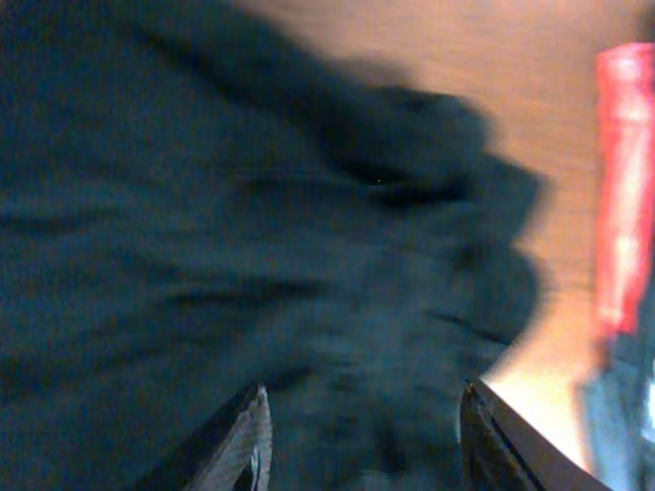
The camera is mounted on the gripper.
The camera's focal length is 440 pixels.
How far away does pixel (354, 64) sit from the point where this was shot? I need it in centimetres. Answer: I'd say 28.1 cm.
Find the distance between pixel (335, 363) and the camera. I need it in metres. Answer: Its depth is about 0.278 m.
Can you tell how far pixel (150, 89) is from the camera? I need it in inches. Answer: Roughly 8.4 in.
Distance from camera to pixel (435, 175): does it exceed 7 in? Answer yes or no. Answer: yes
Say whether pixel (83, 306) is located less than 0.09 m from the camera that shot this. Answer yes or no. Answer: no
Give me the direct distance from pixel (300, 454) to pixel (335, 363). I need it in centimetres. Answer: Roughly 5.6 cm in a straight line.
